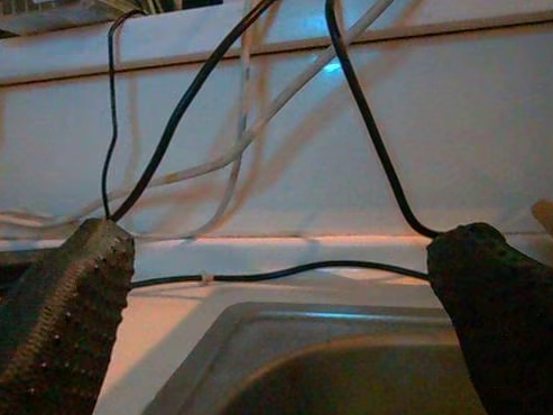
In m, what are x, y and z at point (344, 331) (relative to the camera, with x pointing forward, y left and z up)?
(0.308, -0.047, -0.084)

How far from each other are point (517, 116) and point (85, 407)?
347 millimetres

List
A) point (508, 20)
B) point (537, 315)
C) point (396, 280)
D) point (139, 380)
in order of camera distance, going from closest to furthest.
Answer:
point (537, 315) < point (139, 380) < point (508, 20) < point (396, 280)

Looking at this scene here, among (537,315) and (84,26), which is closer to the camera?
(537,315)

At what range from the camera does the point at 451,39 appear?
0.328 m

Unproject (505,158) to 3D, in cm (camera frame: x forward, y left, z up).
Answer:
(34.2, -17.1, 3.7)

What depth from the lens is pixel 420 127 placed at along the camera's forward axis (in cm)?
34.8

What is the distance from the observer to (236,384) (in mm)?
257

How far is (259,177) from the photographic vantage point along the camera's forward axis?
38.9cm

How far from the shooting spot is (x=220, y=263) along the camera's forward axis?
0.407 m

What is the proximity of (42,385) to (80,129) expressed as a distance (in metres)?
0.387

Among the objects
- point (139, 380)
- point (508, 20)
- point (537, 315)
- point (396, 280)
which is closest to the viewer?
point (537, 315)

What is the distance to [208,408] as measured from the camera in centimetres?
23.5

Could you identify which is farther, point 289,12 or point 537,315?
point 289,12

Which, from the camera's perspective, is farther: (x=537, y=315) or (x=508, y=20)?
(x=508, y=20)

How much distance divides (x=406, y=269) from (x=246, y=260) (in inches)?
5.38

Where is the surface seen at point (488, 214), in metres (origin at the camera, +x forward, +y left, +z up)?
(0.356, -0.165, -0.005)

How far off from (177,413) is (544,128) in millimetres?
311

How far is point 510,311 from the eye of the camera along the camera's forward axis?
7.6cm

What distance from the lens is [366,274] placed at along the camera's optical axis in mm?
377

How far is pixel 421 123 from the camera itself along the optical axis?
34.7cm

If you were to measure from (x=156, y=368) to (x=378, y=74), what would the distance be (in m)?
0.260

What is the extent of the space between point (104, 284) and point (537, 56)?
34.2 cm
